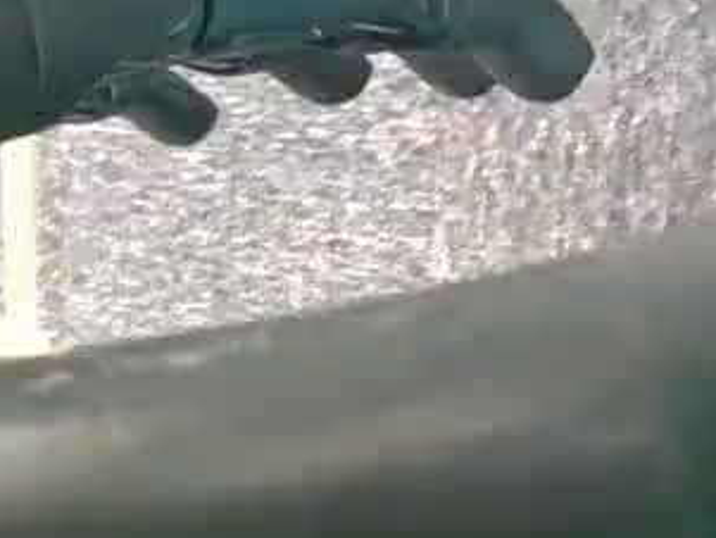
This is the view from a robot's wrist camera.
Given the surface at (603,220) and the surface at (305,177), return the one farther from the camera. the surface at (305,177)
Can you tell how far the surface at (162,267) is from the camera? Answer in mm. 709 mm
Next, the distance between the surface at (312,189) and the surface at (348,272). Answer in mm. 56 mm
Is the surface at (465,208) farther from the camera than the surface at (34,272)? nope
